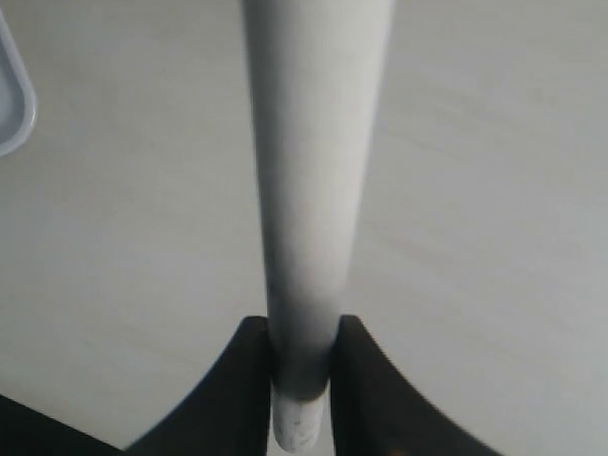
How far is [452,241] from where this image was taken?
0.296m

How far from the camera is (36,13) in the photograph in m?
0.300

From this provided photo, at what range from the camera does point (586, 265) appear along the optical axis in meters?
0.291

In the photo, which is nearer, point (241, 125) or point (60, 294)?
point (241, 125)

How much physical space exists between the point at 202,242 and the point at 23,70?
15.0 cm

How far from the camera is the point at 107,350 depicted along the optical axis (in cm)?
32.7

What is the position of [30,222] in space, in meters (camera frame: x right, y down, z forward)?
(-0.174, -0.003, 0.320)

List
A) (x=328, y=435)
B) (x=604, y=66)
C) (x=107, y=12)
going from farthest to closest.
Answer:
(x=328, y=435), (x=107, y=12), (x=604, y=66)

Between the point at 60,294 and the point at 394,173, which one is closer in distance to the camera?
the point at 394,173

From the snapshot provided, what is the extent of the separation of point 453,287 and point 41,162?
263mm

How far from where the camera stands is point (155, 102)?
301 mm

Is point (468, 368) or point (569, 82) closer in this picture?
point (569, 82)

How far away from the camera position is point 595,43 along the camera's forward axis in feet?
0.898

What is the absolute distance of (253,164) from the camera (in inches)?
11.81

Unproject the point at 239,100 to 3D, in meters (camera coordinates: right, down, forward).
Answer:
(-0.038, -0.076, 0.296)

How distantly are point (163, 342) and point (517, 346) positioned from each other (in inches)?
8.49

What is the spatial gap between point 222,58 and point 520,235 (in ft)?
0.657

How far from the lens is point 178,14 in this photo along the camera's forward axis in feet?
0.958

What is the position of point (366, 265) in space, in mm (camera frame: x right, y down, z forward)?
(38, 23, 302)

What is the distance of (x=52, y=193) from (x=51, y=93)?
6.1 cm

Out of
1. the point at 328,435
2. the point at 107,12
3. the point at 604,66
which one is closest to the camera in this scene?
the point at 604,66

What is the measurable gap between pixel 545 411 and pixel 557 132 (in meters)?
0.163

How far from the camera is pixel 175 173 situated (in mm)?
306
